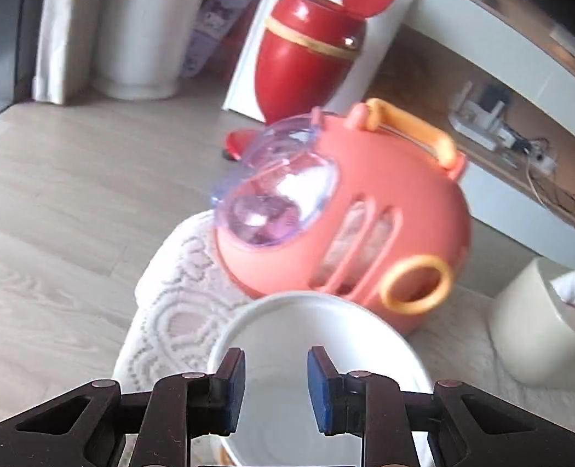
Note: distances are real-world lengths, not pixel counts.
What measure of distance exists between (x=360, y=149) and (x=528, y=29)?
149.3cm

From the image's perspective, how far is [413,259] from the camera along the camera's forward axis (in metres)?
0.289

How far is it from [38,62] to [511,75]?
1.585m

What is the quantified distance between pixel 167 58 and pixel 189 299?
4.052 ft

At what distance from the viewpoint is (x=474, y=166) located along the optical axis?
1.490 meters

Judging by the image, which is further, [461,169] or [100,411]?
[461,169]

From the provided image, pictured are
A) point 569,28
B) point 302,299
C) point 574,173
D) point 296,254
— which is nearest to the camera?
point 302,299

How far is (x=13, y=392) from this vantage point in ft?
1.758

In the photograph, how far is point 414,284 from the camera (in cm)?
30.6

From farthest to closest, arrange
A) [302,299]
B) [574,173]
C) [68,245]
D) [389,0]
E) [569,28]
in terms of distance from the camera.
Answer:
1. [574,173]
2. [569,28]
3. [389,0]
4. [68,245]
5. [302,299]

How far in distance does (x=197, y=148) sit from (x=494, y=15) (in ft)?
3.598

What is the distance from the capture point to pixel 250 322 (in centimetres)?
24.3

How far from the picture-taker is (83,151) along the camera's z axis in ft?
3.400

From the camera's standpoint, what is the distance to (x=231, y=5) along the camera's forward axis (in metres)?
1.423

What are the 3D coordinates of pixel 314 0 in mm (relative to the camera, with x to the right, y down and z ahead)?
(71, -594, 928)

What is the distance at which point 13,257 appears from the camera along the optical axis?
71.6cm

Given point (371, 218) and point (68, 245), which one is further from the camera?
point (68, 245)

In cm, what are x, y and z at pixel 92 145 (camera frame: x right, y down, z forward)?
(-55.9, -26.1, 107.4)

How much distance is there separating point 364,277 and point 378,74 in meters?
1.362

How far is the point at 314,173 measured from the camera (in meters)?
0.284

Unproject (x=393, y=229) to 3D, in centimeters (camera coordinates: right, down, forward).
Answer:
(7.6, -0.3, 28.8)

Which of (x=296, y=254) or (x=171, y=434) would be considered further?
(x=296, y=254)

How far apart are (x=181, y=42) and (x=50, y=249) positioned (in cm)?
89.4
